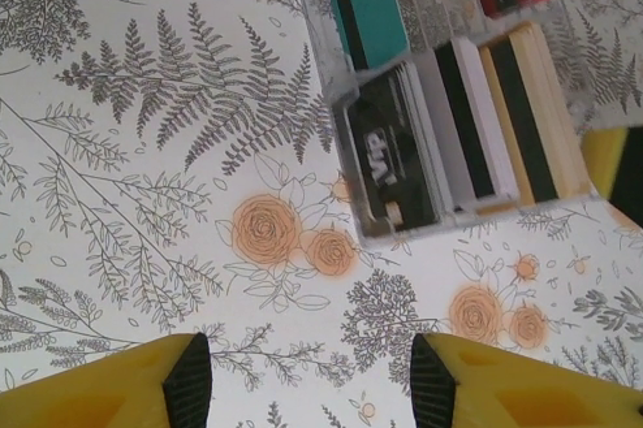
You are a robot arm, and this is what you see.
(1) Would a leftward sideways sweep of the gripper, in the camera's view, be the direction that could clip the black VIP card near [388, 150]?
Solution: No.
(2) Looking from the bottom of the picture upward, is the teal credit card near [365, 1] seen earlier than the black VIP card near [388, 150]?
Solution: No.
